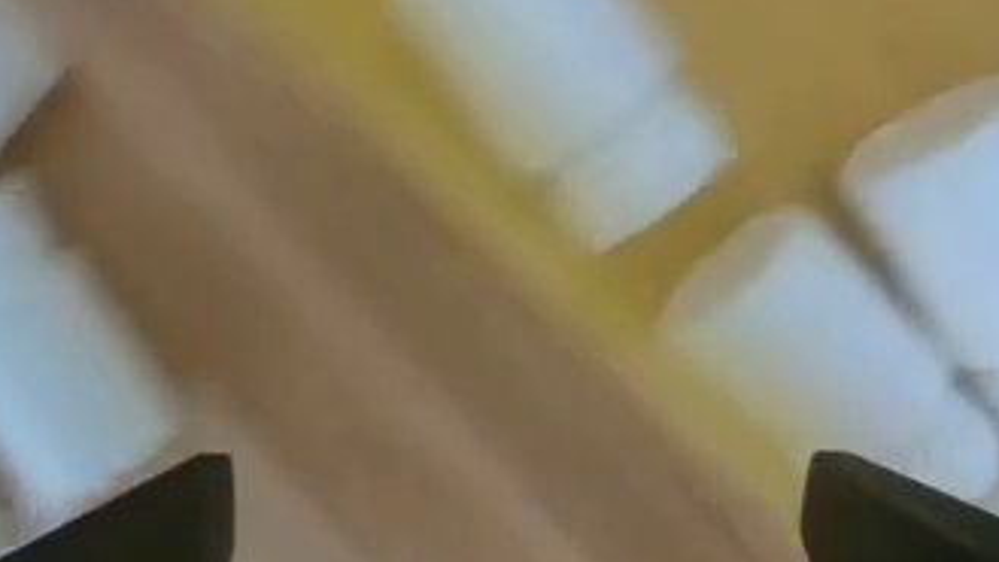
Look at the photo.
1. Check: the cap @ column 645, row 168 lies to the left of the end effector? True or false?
false
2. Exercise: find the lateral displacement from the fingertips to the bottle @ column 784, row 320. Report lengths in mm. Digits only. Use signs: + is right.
60
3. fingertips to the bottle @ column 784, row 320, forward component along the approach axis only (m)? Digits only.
0.090
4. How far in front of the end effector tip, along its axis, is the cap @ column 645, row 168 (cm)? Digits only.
9.7
